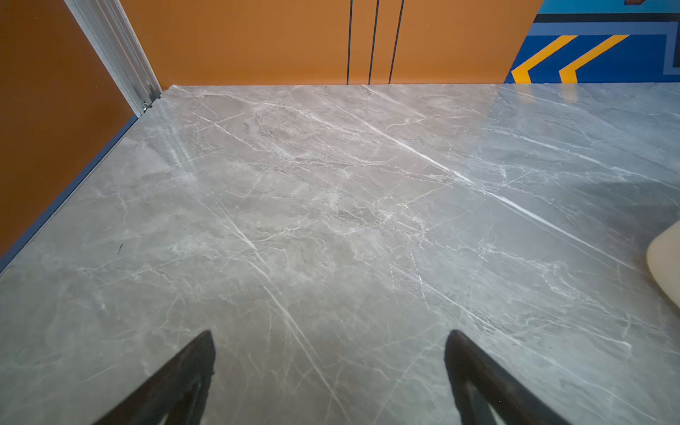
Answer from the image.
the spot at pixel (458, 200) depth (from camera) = 22.7 centimeters.
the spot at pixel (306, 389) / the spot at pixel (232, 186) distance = 17.7 centimeters.
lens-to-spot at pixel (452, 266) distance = 18.3 centimeters.
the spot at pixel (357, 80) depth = 41.4 centimeters.
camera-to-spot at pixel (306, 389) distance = 13.5 centimeters.
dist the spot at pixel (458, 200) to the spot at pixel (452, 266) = 7.1 centimeters.
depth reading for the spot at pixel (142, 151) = 27.3 centimeters.
